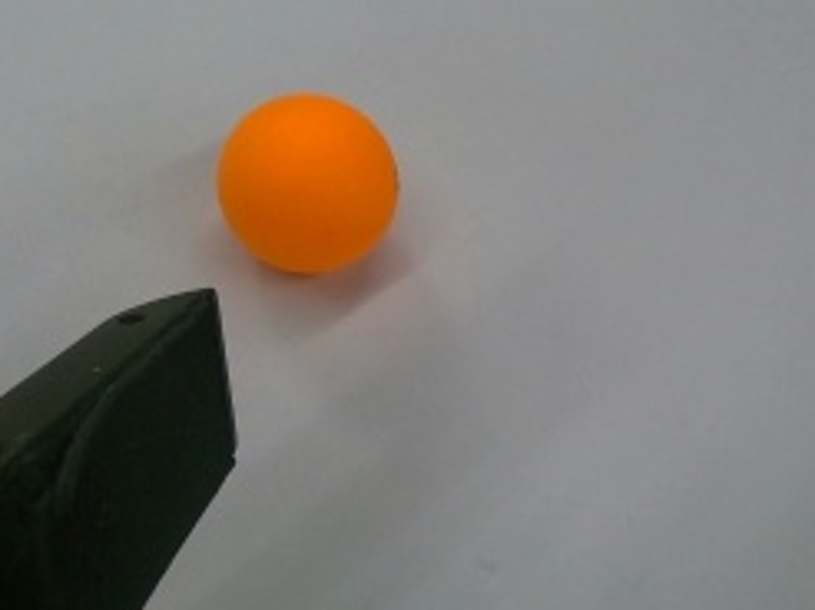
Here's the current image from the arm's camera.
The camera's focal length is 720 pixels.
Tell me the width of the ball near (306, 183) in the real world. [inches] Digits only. 1.5
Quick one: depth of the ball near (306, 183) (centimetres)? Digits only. 15.3
